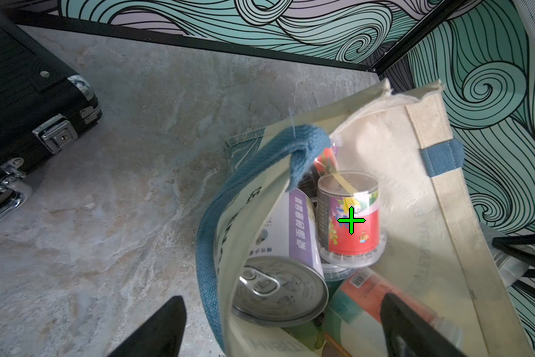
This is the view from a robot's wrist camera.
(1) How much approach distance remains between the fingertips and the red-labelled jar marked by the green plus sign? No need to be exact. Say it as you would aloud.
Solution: three inches
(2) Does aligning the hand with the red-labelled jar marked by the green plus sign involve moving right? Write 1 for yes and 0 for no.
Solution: 1
